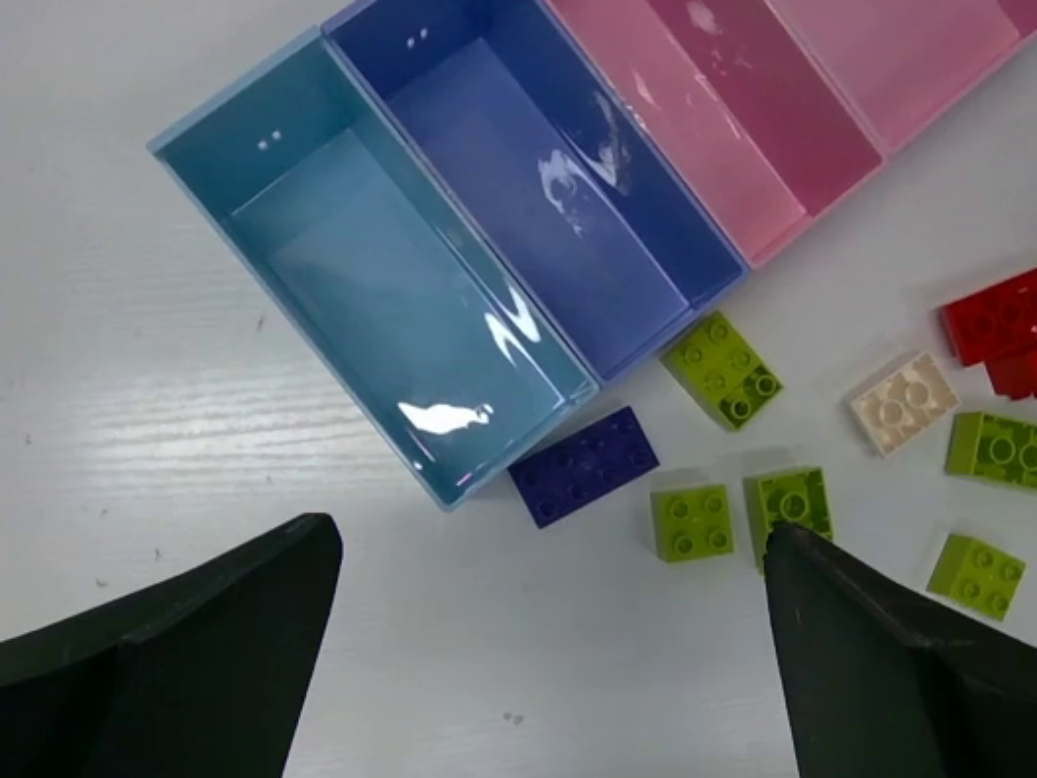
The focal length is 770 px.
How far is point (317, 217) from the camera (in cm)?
34.1
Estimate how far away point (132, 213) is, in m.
0.333
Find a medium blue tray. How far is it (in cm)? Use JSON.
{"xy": [305, 177], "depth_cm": 34.1}
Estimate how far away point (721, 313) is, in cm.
35.1
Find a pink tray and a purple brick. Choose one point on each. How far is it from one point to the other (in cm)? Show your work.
Pink tray: pixel (776, 83), depth ≈ 32.7 cm
Purple brick: pixel (558, 480), depth ≈ 34.8 cm
Difference in the image plane ≈ 19.4 cm
Depth difference = 34.8 - 32.7 = 2.1 cm
Distance = √(difference in the image plane² + depth difference²) = √(19.4² + 2.1²) = 19.5 cm
